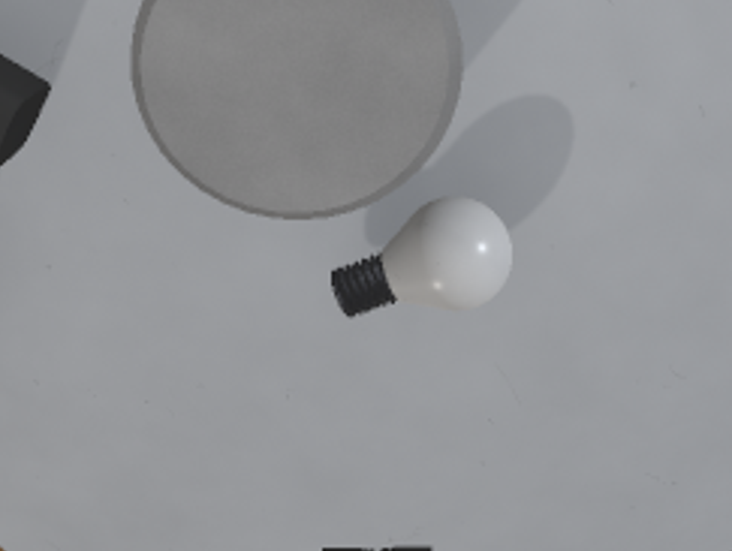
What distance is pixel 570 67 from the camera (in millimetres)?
195

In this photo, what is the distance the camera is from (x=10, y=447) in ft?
0.913

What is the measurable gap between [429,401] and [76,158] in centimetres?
15.7

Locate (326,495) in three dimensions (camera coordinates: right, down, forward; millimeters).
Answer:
(-17, 96, 288)

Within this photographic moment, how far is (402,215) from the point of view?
0.725 ft

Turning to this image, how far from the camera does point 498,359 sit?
9.81 inches

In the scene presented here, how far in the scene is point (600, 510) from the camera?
292mm

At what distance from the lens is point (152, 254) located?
9.02 inches

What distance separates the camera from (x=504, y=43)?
192mm

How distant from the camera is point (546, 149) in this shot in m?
0.208

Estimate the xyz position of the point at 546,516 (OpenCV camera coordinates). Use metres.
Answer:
(0.084, 0.110, 0.294)

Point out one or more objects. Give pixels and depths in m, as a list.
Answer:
- can (296, 61): 0.162 m
- bulb (432, 260): 0.193 m
